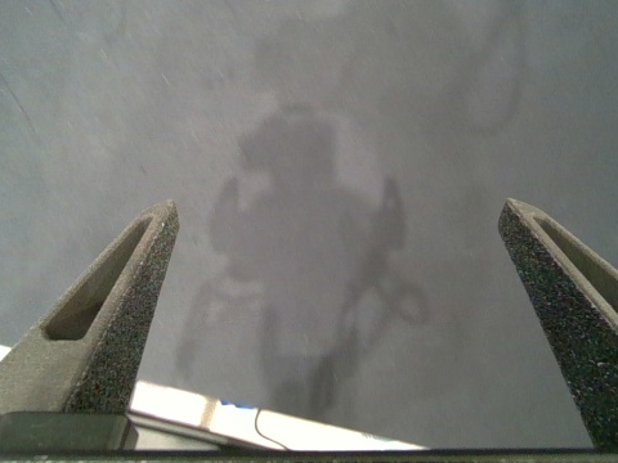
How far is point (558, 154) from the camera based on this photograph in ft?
0.931

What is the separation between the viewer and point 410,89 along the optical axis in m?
0.269

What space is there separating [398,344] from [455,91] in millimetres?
182

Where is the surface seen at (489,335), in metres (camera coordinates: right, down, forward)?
(0.136, 0.078, 0.316)

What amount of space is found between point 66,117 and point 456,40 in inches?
9.89

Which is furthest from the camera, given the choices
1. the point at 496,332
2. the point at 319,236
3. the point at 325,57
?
the point at 496,332

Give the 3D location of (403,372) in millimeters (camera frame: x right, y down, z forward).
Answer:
(72, 108, 321)

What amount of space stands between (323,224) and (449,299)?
0.109 metres

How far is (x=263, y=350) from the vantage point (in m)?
0.310

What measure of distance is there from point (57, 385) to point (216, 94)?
0.227m

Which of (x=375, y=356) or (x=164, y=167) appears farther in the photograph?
(x=375, y=356)

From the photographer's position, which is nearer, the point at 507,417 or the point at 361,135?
the point at 361,135

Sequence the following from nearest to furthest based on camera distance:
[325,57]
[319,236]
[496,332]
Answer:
[325,57] < [319,236] < [496,332]

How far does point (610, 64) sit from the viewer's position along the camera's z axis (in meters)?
0.271

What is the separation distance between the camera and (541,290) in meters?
0.104

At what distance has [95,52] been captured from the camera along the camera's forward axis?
0.253m

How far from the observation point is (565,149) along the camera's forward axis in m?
0.283

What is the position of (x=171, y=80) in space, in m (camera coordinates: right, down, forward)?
(-0.086, -0.095, 0.259)

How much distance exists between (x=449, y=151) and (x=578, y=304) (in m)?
0.207

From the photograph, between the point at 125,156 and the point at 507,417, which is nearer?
the point at 125,156

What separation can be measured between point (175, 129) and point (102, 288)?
0.649ft

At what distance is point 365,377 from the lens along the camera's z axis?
320 millimetres

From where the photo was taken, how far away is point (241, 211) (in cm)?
28.3
